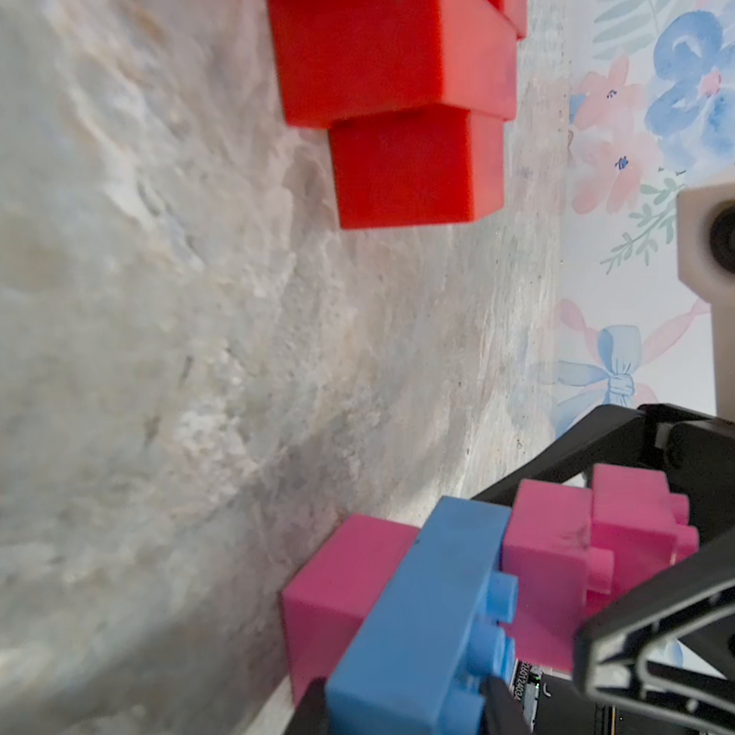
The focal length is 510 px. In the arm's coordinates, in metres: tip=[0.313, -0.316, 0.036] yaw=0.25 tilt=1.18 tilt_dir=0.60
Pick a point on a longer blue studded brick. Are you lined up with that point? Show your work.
Longer blue studded brick: at (404, 699)
Where the gripper would land if lowered vertically: (308, 667)
Error right in the picture: about -0.015 m, after correcting for the viewing angle (in raw pixels, the point is right of the landing spot)
Error up in the picture: about 0.012 m, after correcting for the viewing angle (in raw pixels, the point is below the landing spot)
Picture right, in the arm's axes = (cos(yaw), sin(yaw)) = (cos(0.25), sin(0.25)) = (0.969, 0.247)
Picture up, in the arm's axes = (-sin(yaw), cos(yaw)) = (-0.247, 0.969)
Move = error right * picture right + error up * picture up = -0.015 * (0.969, 0.247) + 0.012 * (-0.247, 0.969) = (-0.017, 0.008) m
New position = tip + move = (0.313, -0.316) + (-0.017, 0.008) = (0.296, -0.308) m
Length of the move = sqrt((-0.017)^2 + 0.008^2) = 0.019 m
Lined up (within 0.02 m)? 0.019 < 0.02, so yes
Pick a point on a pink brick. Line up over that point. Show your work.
Pink brick: at (328, 598)
Where the gripper would land if lowered vertically: (308, 667)
Error right in the picture: about 0.000 m
Error up in the picture: about 0.016 m
Picture right, in the arm's axes = (cos(yaw), sin(yaw)) = (cos(0.25), sin(0.25)) = (0.969, 0.247)
Picture up, in the arm's axes = (-sin(yaw), cos(yaw)) = (-0.247, 0.969)
Move = error right * picture right + error up * picture up = 0.000 * (0.969, 0.247) + 0.016 * (-0.247, 0.969) = (-0.004, 0.016) m
New position = tip + move = (0.313, -0.316) + (-0.004, 0.016) = (0.309, -0.300) m
Length of the move = sqrt((-0.004)^2 + 0.016^2) = 0.016 m
Already lined up (within 0.02 m)? 0.016 < 0.02, so yes
